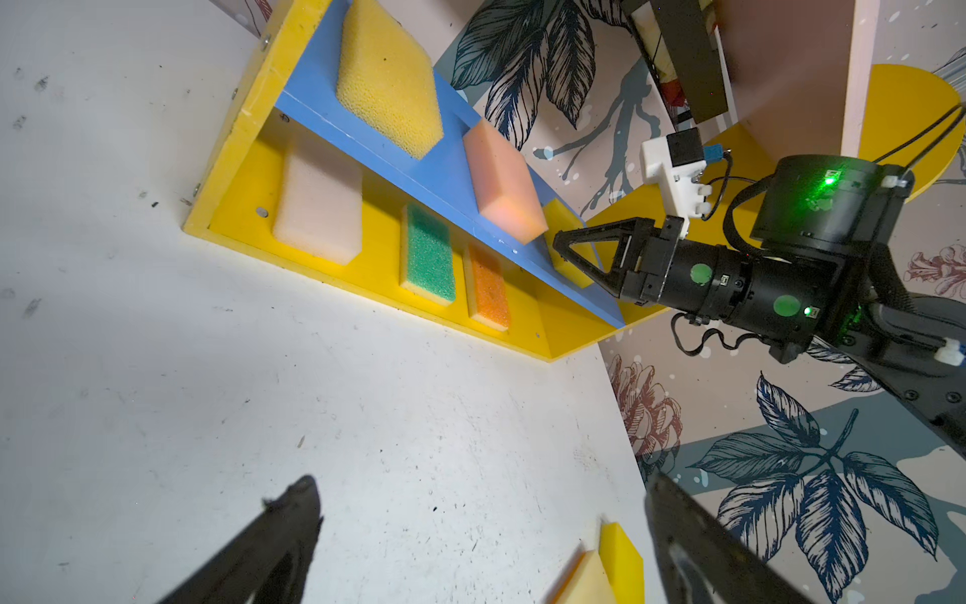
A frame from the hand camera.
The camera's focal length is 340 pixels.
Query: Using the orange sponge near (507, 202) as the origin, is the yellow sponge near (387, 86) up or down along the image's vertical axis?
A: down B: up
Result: B
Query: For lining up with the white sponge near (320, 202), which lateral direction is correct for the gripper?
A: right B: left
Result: B
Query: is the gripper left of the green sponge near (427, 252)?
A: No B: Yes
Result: A
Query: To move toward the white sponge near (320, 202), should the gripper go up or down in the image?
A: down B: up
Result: B
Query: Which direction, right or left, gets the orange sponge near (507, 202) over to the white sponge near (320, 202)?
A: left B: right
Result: A
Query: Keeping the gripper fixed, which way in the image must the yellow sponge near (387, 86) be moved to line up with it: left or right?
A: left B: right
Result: B
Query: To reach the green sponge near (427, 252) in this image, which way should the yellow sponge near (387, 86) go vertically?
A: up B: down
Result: B
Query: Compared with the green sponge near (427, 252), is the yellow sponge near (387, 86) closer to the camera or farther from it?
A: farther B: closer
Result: B
